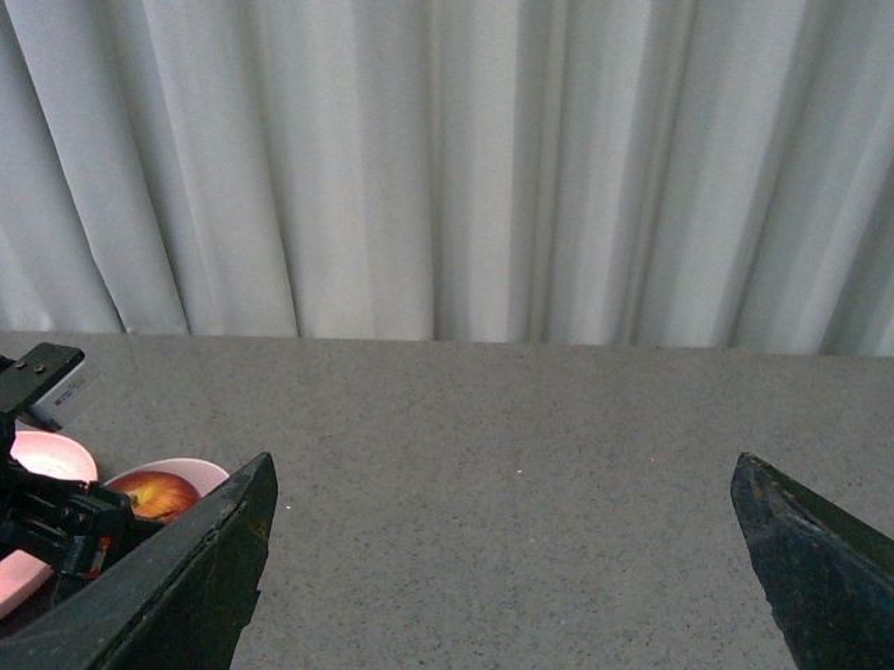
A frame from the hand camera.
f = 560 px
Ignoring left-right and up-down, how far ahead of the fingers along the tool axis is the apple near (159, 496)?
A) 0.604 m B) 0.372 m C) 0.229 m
C
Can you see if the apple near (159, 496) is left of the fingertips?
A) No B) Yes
B
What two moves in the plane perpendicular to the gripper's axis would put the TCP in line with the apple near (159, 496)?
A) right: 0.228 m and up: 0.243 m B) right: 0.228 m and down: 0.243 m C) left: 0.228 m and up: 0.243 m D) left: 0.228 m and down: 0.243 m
D
